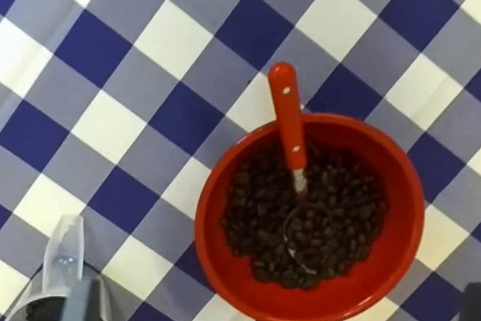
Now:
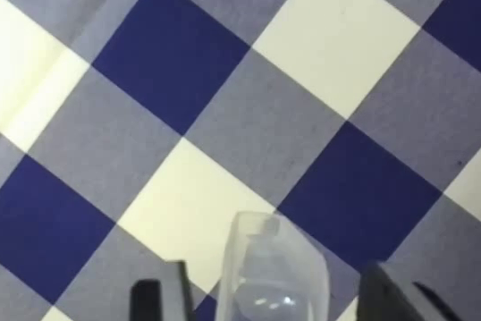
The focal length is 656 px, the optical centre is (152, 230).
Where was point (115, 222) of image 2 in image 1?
[12, 211]
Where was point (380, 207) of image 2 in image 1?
[133, 203]
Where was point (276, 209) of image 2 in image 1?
[87, 204]
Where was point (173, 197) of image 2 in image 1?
[39, 199]
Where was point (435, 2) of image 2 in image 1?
[153, 111]
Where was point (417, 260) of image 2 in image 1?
[150, 225]
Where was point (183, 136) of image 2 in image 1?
[42, 172]
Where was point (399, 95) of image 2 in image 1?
[139, 153]
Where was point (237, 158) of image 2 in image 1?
[67, 182]
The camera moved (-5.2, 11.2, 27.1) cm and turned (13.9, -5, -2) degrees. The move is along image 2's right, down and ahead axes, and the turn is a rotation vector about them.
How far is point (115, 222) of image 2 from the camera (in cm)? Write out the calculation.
Same point in image 1: (12, 211)
Lens distortion: small
Corrected for the turn = (12, 211) rotated by (-13.9, 5, 2) degrees = (67, 367)
Shift in y = 367 − 222 = 145 px
Pixels from centre = 367 − 230 = 137 px
Depth = (focal length × move down − pixels from centre × move ahead) ÷ shift = (656 × 11.2 − 137 × 27.1) ÷ 145 = (7347.2 − 3712.7) ÷ 145 = 3634.5 ÷ 145 = 25.1 cm
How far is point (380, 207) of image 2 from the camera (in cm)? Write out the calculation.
Same point in image 1: (133, 203)
Lens distortion: small
Corrected for the turn = (133, 203) rotated by (-13.9, 5, 2) degrees = (189, 364)
Shift in x = 189 − 380 = -191 px
Pixels from centre = 189 − 152 = 37 px
Depth = (focal length × move right − pixels from centre × move ahead) ÷ shift = (656 × (-5.2) − 37 × 27.1) ÷ (-191) = (-3411.2 − 1002.7) ÷ (-191) = -4413.9 ÷ (-191) = 23.1 cm
